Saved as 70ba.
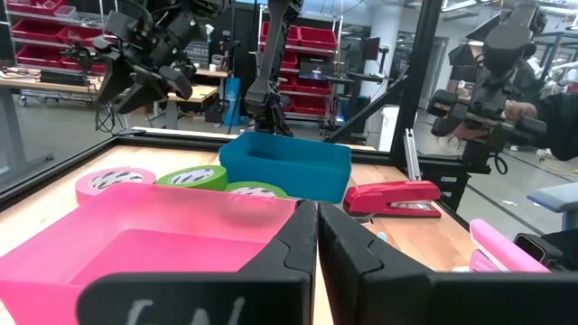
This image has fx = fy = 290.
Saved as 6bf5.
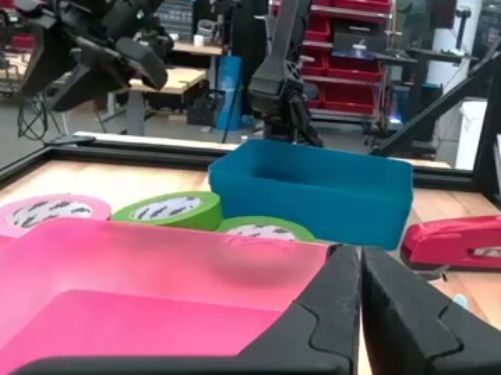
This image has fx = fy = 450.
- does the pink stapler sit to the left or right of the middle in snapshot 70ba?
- Right.
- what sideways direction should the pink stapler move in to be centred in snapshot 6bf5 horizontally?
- Left.
